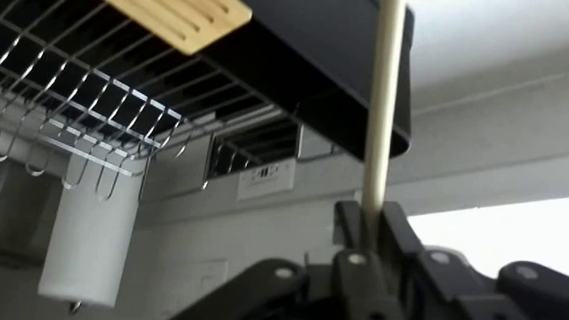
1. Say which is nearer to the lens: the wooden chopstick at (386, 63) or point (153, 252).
wooden chopstick at (386, 63)
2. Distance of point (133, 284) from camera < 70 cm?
No.
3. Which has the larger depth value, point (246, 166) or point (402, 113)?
point (246, 166)
